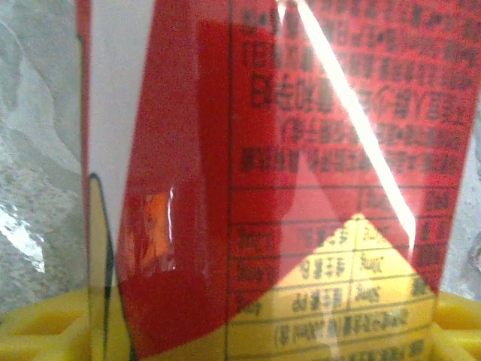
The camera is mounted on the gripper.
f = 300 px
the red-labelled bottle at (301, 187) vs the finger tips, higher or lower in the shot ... Higher.
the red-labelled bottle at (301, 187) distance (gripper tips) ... 6 cm.
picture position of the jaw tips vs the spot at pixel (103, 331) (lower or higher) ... Higher.
